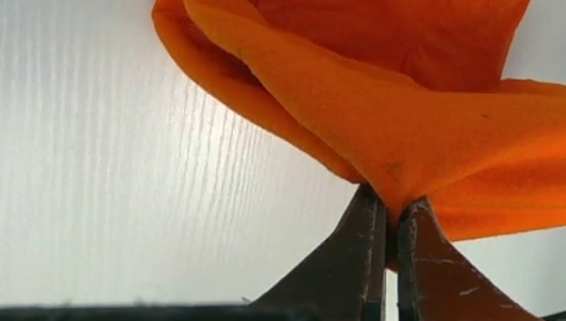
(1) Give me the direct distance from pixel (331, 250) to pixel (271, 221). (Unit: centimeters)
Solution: I'd say 22.8 cm.
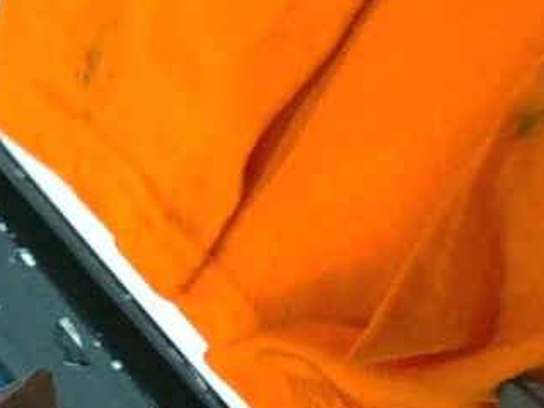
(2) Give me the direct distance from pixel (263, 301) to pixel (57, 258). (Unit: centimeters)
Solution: I'd say 9.6 cm.
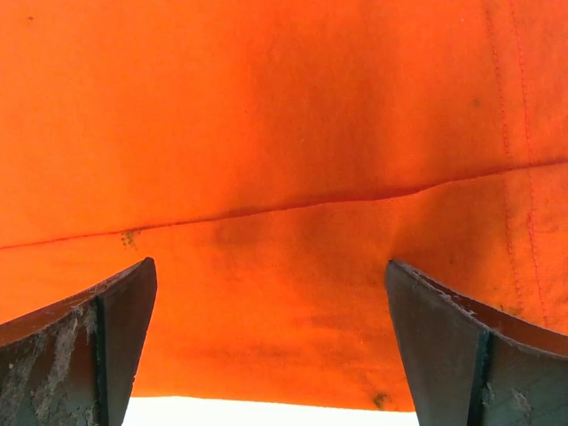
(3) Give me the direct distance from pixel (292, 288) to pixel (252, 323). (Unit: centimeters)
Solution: I'd say 2.7 cm.
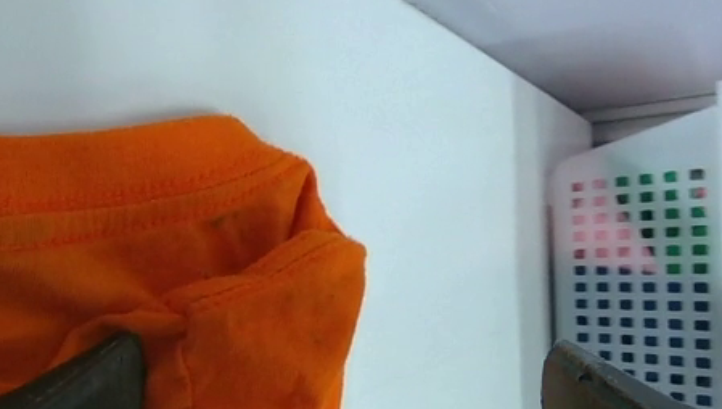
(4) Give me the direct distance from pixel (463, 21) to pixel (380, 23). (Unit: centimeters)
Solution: I'd say 8.9 cm.
